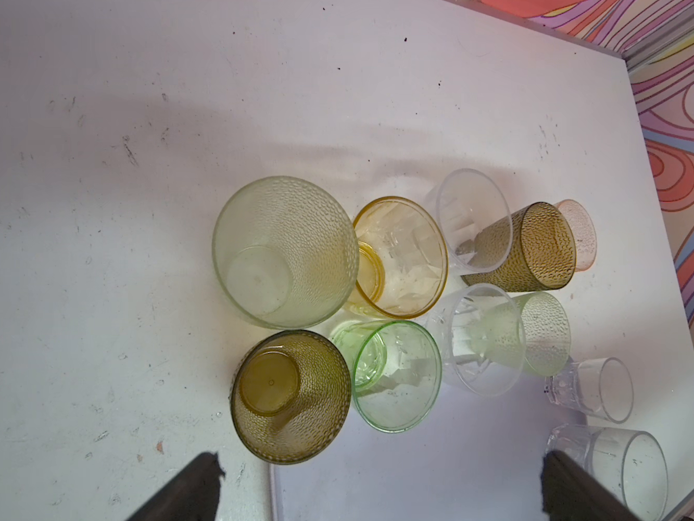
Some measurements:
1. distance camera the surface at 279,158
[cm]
I'd say 32.0 cm.
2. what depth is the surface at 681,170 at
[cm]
Maybe 61.9 cm.
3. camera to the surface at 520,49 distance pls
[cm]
It's roughly 49.9 cm from the lens.
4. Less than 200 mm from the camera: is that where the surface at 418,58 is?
no
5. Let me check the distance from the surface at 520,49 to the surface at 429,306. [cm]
Just about 44.7 cm.
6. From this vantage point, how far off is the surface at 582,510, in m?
It's 0.071 m away.
